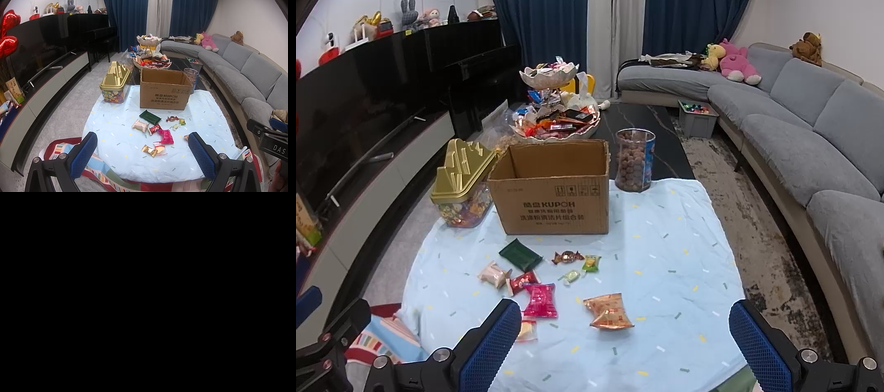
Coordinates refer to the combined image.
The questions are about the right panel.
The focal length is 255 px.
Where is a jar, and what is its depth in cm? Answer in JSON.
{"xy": [635, 166], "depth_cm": 60.8}
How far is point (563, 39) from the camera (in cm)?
209.9
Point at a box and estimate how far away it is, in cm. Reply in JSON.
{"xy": [554, 198], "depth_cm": 46.4}
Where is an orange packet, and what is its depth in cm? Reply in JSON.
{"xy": [609, 310], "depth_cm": 37.6}
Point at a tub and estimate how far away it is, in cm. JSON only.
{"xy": [462, 184], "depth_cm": 49.1}
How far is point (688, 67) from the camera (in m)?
2.002
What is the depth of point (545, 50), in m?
2.166
